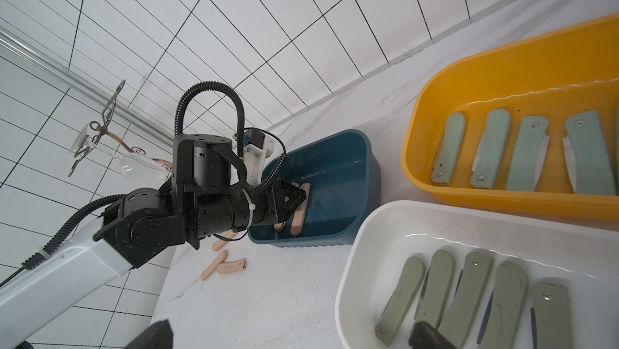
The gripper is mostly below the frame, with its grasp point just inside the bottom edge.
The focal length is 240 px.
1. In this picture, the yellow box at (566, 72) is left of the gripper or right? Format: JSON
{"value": "right"}
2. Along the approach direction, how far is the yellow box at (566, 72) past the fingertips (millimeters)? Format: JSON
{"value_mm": 216}
